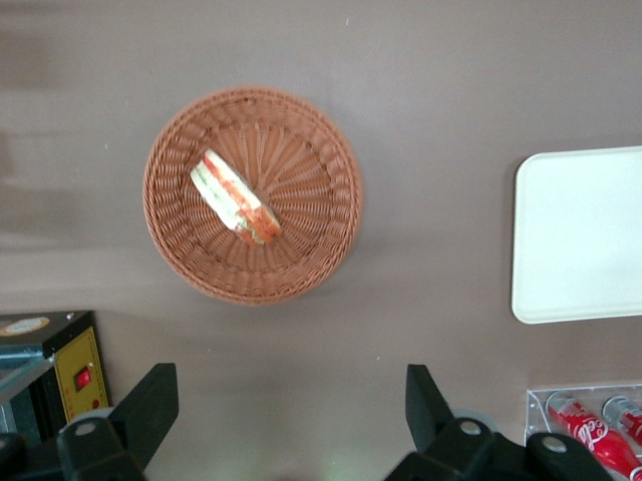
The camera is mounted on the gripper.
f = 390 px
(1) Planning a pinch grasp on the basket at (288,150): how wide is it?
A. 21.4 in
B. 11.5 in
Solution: B. 11.5 in
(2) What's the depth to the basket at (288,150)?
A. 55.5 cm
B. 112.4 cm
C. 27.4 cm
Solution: A. 55.5 cm
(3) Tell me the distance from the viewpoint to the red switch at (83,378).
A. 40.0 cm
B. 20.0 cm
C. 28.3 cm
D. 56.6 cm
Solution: D. 56.6 cm
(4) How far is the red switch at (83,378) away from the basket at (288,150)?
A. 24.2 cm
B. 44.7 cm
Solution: B. 44.7 cm
